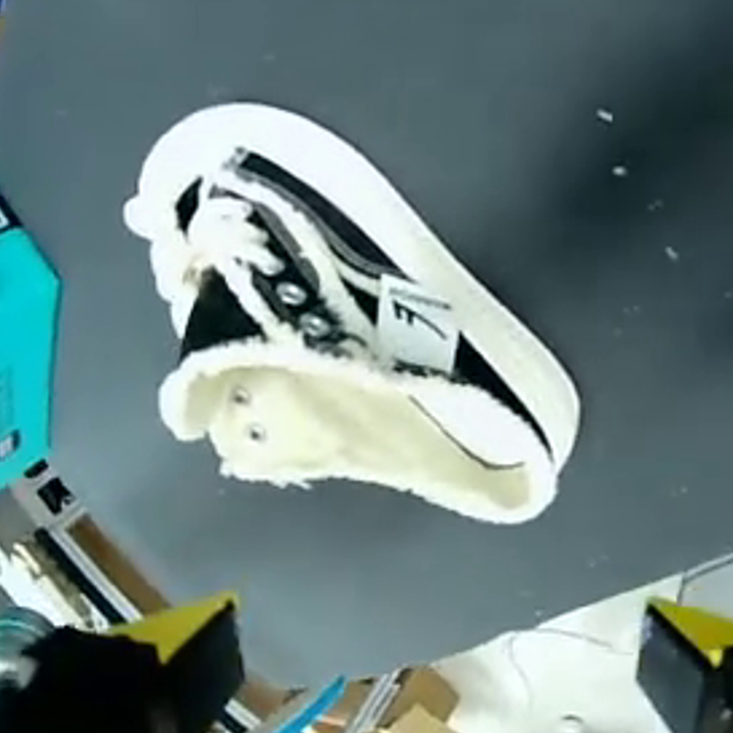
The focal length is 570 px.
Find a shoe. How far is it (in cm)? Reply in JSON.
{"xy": [347, 350], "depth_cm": 19.4}
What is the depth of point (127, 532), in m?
0.634
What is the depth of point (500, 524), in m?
0.329
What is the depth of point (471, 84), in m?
0.212
